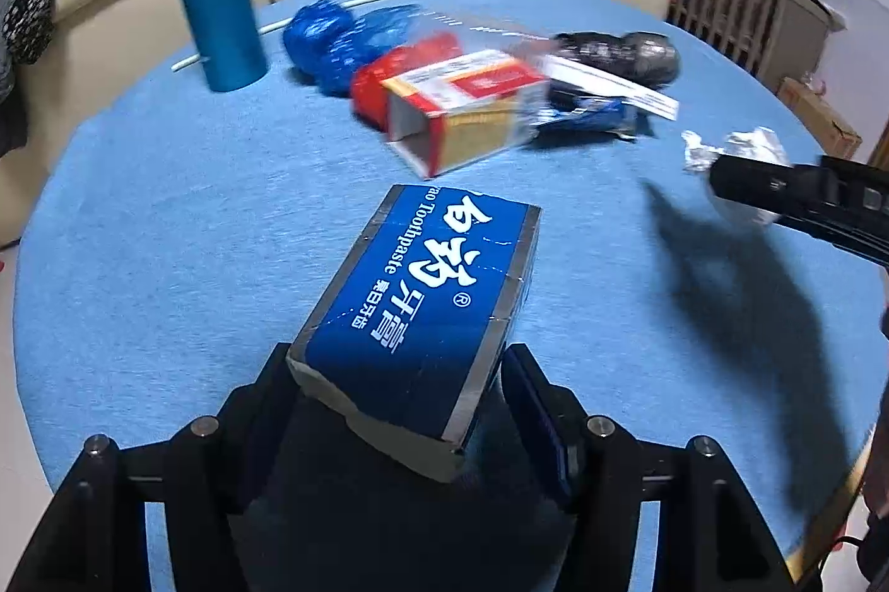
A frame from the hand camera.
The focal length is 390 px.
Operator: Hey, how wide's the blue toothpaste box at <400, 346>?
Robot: about 2.1 inches
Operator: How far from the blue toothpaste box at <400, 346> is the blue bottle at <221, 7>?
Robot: about 12.5 inches
